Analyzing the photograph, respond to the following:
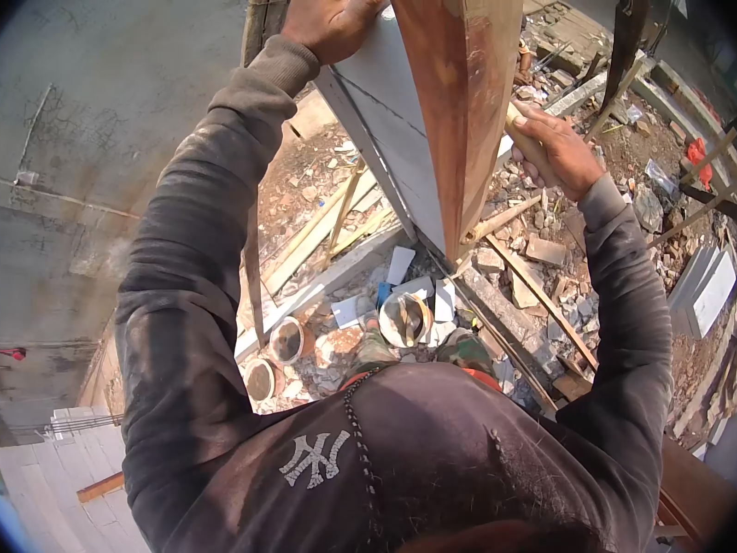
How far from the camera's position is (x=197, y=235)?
0.21 meters

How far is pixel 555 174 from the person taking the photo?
0.29 meters

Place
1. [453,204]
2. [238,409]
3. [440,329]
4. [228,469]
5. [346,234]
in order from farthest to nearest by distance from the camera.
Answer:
[346,234] > [440,329] > [453,204] > [238,409] > [228,469]

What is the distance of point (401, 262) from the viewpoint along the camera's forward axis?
1483 millimetres

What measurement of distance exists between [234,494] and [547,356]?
1384 mm

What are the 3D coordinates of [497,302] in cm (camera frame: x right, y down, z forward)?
(59.7, 12.1, 121.8)

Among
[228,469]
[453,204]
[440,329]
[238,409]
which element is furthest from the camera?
[440,329]

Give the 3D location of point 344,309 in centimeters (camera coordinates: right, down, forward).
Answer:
(-12.6, 17.2, 148.5)

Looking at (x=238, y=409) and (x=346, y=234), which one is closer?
(x=238, y=409)

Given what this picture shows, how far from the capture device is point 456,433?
232mm

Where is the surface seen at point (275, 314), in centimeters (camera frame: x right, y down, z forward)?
(-54.9, 22.3, 161.0)

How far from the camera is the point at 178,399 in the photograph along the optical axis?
0.17 m

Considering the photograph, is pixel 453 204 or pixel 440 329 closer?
pixel 453 204

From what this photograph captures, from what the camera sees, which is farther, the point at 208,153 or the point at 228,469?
the point at 208,153

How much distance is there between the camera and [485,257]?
1.31 metres

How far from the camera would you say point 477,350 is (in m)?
0.76

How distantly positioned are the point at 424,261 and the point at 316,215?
813mm

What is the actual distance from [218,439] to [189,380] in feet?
0.17

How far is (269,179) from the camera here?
2.08 metres

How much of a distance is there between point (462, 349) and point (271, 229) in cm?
161.1

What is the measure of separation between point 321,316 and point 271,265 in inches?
21.79

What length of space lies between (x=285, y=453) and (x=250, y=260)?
604 millimetres

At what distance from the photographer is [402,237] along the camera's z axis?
1.48 m
